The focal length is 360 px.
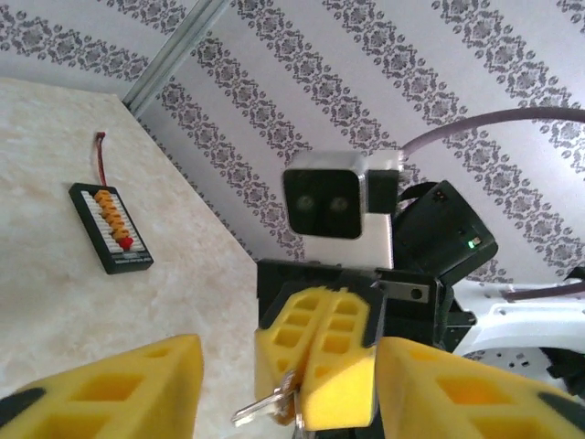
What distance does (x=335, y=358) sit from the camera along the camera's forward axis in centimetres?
14.1

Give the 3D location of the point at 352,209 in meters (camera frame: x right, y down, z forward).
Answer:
(0.034, -0.006, 0.184)

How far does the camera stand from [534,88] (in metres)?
0.630

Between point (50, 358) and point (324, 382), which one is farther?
point (50, 358)

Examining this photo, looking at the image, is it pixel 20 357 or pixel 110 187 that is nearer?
pixel 20 357

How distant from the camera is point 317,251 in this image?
0.710ft

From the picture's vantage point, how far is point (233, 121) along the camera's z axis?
0.802 m

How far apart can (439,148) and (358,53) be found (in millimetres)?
245

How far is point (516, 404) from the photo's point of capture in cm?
6.0

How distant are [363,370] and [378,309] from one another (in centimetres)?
3.4

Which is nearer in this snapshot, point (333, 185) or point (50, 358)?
point (333, 185)

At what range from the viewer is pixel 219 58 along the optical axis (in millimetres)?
783

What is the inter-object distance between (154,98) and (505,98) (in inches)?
29.08

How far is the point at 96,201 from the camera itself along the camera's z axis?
508mm

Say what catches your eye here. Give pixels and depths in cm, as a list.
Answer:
- silvery key [260, 409]: 13.5 cm
- black connector board [111, 229]: 49.5 cm

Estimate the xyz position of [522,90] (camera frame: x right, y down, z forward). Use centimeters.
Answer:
(42.2, -23.7, 63.6)

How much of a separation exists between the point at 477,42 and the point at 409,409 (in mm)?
747

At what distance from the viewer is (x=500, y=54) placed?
0.634 m
